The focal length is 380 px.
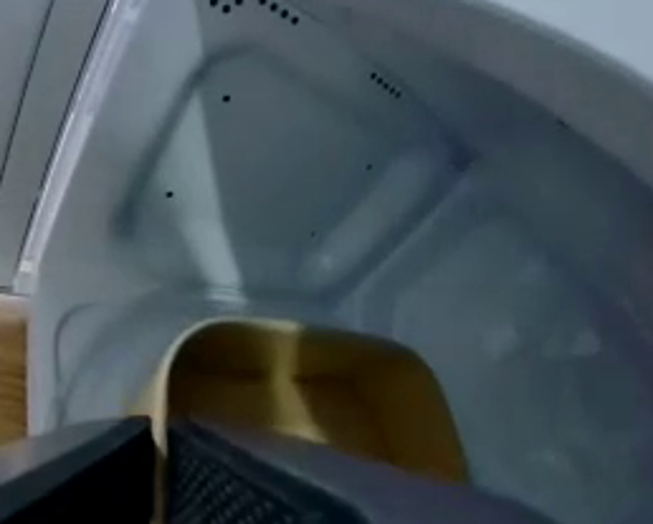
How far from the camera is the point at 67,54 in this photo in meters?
0.11

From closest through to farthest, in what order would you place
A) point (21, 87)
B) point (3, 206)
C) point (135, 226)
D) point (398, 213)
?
point (21, 87) → point (3, 206) → point (135, 226) → point (398, 213)

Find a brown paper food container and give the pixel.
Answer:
(330,380)

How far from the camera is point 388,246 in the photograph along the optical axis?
0.33 metres

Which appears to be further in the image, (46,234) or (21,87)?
(46,234)

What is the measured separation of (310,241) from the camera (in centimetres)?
27.8

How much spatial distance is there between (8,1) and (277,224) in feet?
0.63

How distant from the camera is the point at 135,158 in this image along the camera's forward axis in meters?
0.15

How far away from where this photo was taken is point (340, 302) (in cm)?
34.6

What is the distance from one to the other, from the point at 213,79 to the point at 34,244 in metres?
0.13

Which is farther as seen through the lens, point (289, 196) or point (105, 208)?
point (289, 196)

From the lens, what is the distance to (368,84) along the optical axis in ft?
0.65

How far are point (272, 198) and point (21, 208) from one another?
14.1 cm

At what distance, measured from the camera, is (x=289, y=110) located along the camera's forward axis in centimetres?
18.3

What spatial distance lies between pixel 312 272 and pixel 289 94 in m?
0.15

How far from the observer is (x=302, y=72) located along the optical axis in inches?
6.64

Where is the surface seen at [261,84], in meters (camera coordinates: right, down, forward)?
(-0.025, -0.080, 0.162)

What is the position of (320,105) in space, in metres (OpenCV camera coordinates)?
(0.000, -0.079, 0.191)
